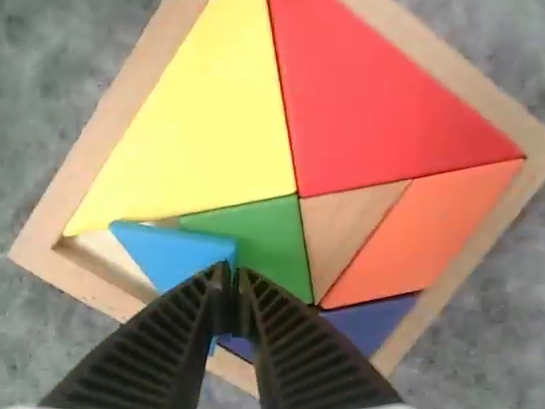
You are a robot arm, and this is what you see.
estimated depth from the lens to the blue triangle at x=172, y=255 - 12.8 centimetres
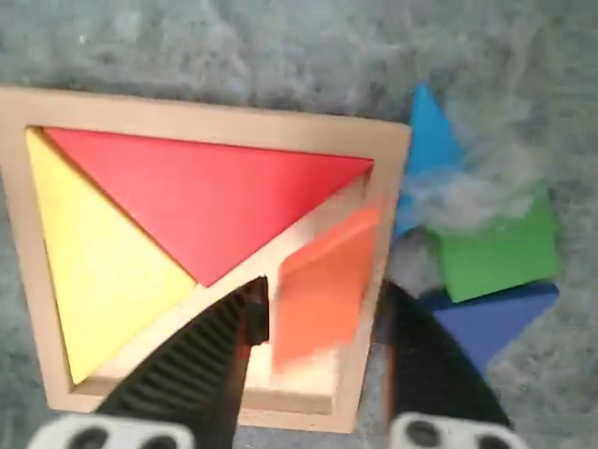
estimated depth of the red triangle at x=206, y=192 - 13.2 centimetres
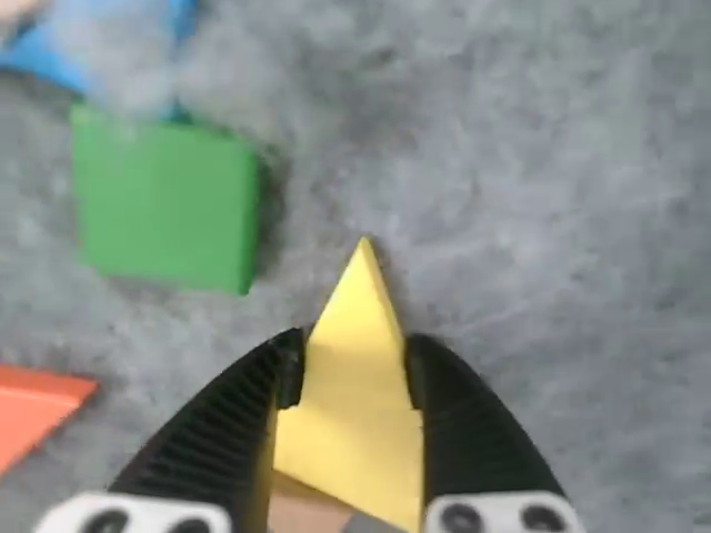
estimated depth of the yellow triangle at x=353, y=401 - 12.0 centimetres
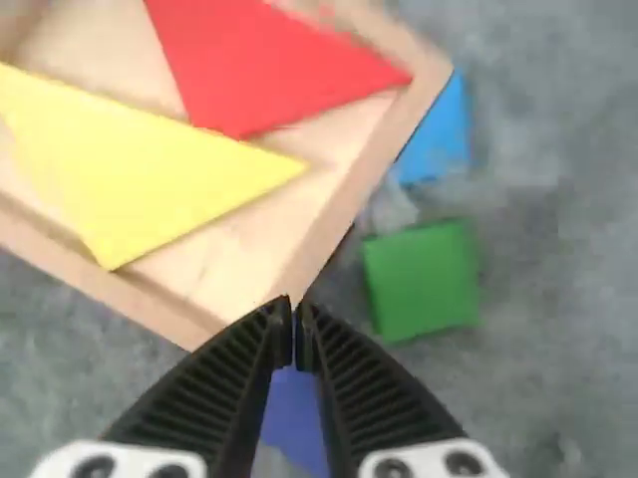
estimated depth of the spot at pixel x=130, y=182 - 13.7 centimetres
